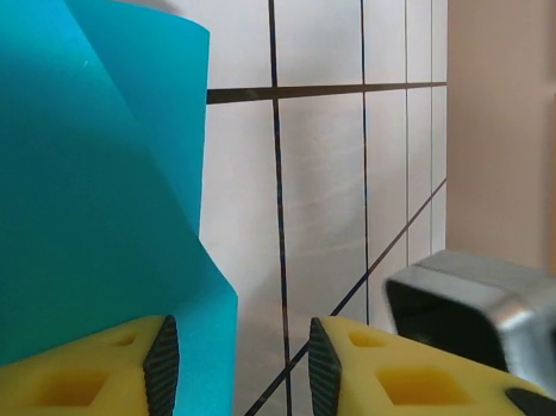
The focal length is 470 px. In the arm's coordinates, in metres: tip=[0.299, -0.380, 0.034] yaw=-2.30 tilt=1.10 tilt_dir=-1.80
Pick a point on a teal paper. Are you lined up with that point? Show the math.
Teal paper: pixel (67, 240)
Going straight down, the gripper lands at: (197, 326)
Error right in the image: about -0.031 m
Error up in the image: about 0.022 m
Image right, in the arm's axes = (cos(yaw), sin(yaw)) = (cos(-2.30), sin(-2.30)) = (-0.666, -0.746)
Image up, in the arm's axes = (-sin(yaw), cos(yaw)) = (0.746, -0.666)
Move = error right * image right + error up * image up = -0.031 * (-0.666, -0.746) + 0.022 * (0.746, -0.666) = (0.037, 0.008) m
New position = tip + move = (0.299, -0.380) + (0.037, 0.008) = (0.336, -0.372) m
Length of the move = sqrt(0.037^2 + 0.008^2) = 0.038 m
Lined up (within 0.02 m)? 0.038 >= 0.02, so no
